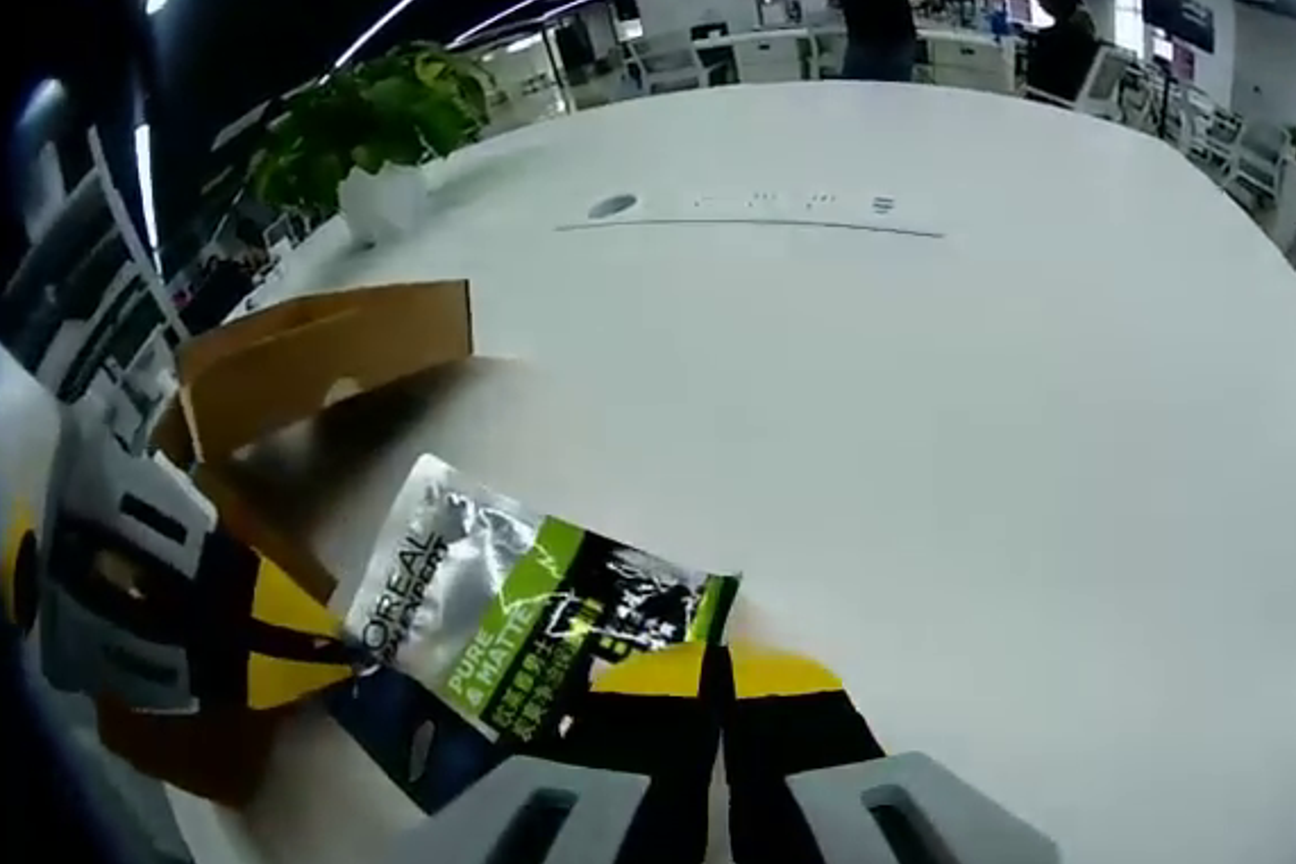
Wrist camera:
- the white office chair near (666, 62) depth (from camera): 2.414 m
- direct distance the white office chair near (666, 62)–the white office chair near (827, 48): 1.055 m
